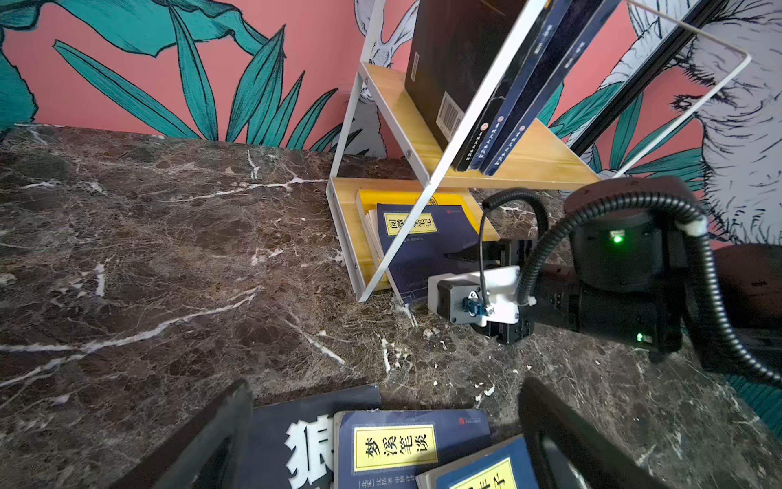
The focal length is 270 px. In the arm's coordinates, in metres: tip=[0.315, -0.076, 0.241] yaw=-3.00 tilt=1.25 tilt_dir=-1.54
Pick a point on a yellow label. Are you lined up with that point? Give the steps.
Yellow label: at (389, 447)
Spot straight below the gripper: (305, 472)
Gap right in the image ≈ 0.075 m
Gap up in the image ≈ 0.019 m
Image right, in the arm's axes = (cos(yaw), sin(yaw)) = (cos(-3.00), sin(-3.00)) = (-0.990, -0.141)
Image up, in the arm's axes = (-sin(yaw), cos(yaw)) = (0.141, -0.990)
Move = gap right × image right + gap up × image up = 0.075 × (-0.990, -0.141) + 0.019 × (0.141, -0.990) = (-0.072, -0.029) m
Target = tip + move = (0.315, -0.076) + (-0.072, -0.029) = (0.243, -0.105) m
Length of the move = √((-0.072)² + (-0.029)²) = 0.078 m
Lined up (within 0.02 m)? 0.078 ≥ 0.02, so no
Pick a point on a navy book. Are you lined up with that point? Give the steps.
Navy book: at (444, 233)
Spot straight below the gripper: (305, 472)
Gap right in the image ≈ 0.148 m
Gap up in the image ≈ 0.256 m
Image right, in the arm's axes = (cos(yaw), sin(yaw)) = (cos(-3.00), sin(-3.00)) = (-0.990, -0.141)
Image up, in the arm's axes = (-sin(yaw), cos(yaw)) = (0.141, -0.990)
Move = gap right × image right + gap up × image up = 0.148 × (-0.990, -0.141) + 0.256 × (0.141, -0.990) = (-0.110, -0.274) m
Target = tip + move = (0.315, -0.076) + (-0.110, -0.274) = (0.205, -0.350) m
Length of the move = √((-0.110)² + (-0.274)²) = 0.295 m
Lined up (within 0.02 m)? 0.295 ≥ 0.02, so no
